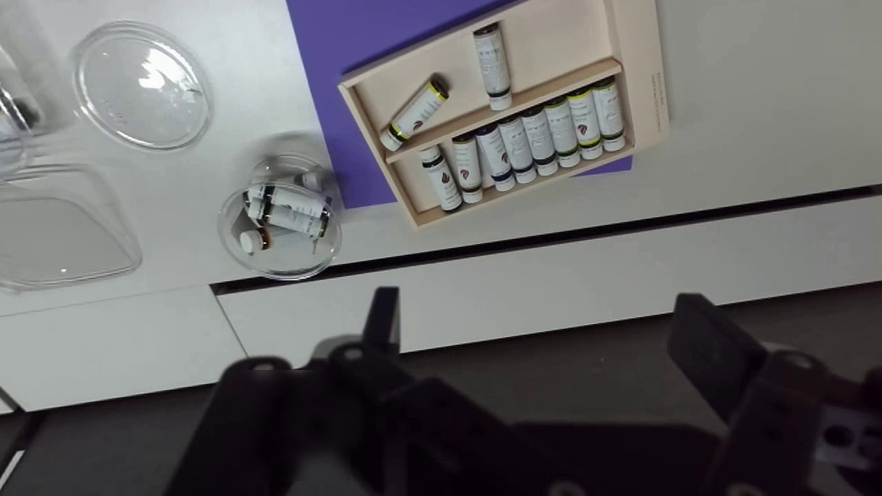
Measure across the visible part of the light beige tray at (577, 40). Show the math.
True size ≈ 28.7 cm
Edges: (371, 150), (659, 48)
Apparent size = √((659 − 371)² + (150 − 48)²) = 306 px
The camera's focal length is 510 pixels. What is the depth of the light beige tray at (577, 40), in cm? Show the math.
Depth = focal length × true size ÷ apparent size = 510 × 28.7 ÷ 306 = 47.8 cm
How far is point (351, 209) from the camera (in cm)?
57.3
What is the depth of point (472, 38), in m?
0.469
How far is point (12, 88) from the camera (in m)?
0.460
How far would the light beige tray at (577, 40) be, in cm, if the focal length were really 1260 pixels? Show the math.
Depth = focal length × true size ÷ apparent size = 1260 × 28.7 ÷ 306 = 118.2 cm
